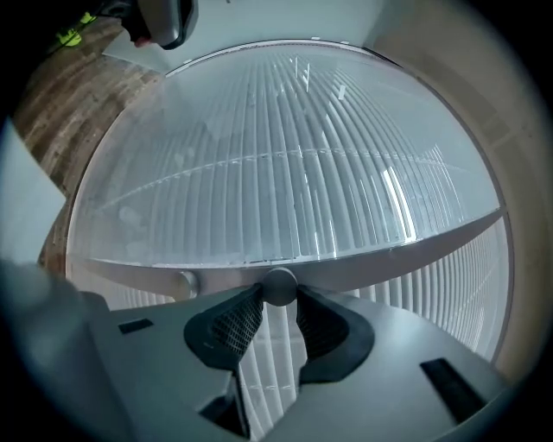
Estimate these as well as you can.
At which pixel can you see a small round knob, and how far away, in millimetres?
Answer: 280,286, 104 mm
